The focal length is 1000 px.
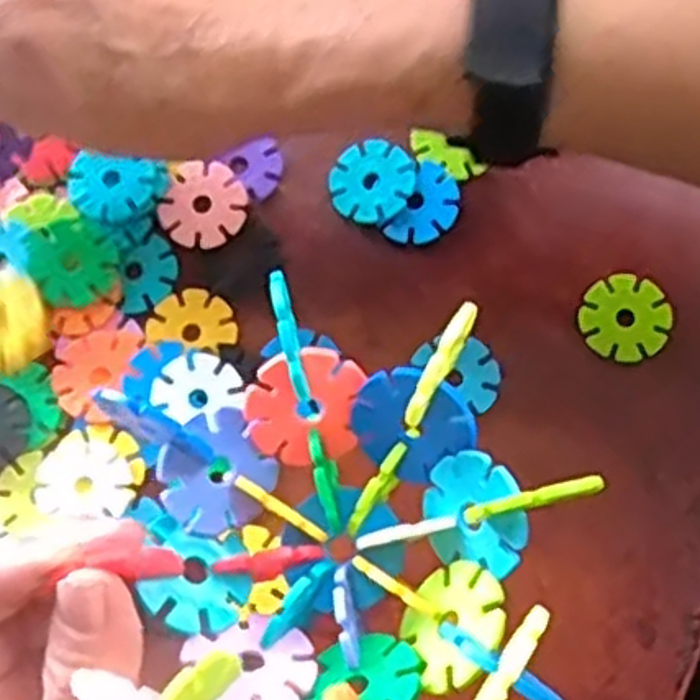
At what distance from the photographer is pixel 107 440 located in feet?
1.16

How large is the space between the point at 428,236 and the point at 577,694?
0.17 m

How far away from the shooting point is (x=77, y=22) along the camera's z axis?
0.933 ft

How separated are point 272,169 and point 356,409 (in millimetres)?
149

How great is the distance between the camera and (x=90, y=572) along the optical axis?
0.733 feet

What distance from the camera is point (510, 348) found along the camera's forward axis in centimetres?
35.2

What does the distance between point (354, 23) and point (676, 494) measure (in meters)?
0.19

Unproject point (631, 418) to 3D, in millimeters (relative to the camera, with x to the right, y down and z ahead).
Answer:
(99, 24, 343)

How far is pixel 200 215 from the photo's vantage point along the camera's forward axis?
14.60 inches

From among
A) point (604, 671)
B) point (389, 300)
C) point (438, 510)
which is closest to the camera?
point (438, 510)

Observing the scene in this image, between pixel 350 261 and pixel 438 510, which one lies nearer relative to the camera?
pixel 438 510

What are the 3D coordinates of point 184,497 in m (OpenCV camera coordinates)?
(-0.041, 0.037, 0.248)

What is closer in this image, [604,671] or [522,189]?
[604,671]

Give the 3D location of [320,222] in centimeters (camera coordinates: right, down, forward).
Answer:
(-1.0, -4.6, 37.2)

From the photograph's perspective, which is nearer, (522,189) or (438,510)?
(438,510)

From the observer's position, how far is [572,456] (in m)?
0.34

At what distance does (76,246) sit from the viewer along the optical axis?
0.37 m

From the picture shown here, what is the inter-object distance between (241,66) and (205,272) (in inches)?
3.94

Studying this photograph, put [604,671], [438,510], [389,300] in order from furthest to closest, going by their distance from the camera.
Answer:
[389,300]
[604,671]
[438,510]

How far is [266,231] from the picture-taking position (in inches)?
14.70

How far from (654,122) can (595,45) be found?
1.06 inches

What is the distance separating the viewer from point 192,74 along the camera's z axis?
28.8cm

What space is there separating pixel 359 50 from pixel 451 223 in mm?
98
